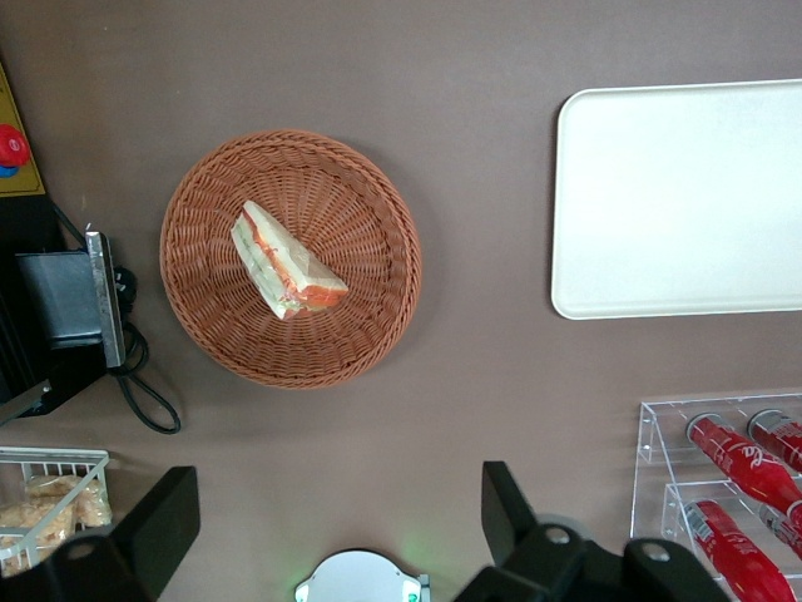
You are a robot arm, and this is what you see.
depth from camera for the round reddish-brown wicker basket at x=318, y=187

Estimated at 55.2 centimeters.

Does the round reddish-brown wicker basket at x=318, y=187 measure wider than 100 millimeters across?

Yes

